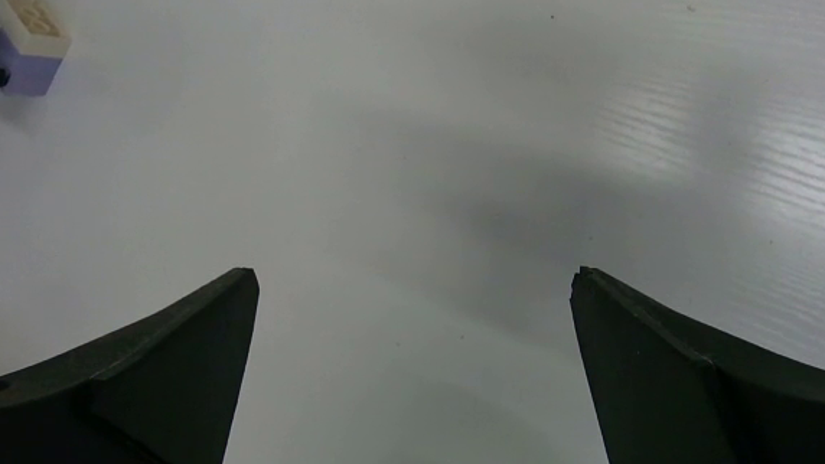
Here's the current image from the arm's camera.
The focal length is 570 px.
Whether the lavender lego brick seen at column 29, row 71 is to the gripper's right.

no

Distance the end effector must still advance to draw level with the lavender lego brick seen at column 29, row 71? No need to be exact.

Estimated 28 cm.

